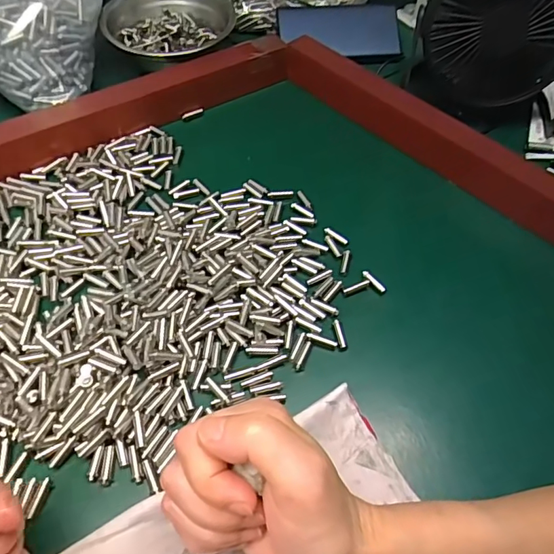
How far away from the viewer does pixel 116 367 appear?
30.6 cm

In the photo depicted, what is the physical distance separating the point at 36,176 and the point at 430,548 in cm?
38.3

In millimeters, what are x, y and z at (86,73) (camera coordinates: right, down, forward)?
(-174, -185, 446)

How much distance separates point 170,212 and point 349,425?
0.686ft

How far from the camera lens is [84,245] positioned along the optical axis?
368 mm

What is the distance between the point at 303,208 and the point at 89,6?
0.276m

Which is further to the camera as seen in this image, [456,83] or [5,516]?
[456,83]

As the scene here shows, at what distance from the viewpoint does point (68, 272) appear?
35.4 centimetres

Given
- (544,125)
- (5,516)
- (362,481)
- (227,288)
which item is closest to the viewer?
(5,516)

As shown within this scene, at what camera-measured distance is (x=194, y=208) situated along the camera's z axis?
0.390 metres

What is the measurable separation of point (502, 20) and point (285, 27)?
20.5cm

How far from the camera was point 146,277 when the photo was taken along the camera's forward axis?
0.347 m

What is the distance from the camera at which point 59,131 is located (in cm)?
41.7

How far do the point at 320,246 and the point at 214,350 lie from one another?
0.113 metres

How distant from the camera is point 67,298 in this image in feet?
1.125

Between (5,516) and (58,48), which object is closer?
(5,516)

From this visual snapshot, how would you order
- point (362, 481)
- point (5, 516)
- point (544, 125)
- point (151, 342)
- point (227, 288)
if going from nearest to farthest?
1. point (5, 516)
2. point (362, 481)
3. point (151, 342)
4. point (227, 288)
5. point (544, 125)

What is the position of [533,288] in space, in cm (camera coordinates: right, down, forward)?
(18.9, 0.9, 36.6)

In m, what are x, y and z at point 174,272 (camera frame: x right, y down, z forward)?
(-0.073, -0.003, 0.349)

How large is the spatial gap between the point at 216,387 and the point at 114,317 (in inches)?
3.30

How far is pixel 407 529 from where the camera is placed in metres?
0.209

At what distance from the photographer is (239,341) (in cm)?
32.7

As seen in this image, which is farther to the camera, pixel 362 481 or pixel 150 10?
pixel 150 10
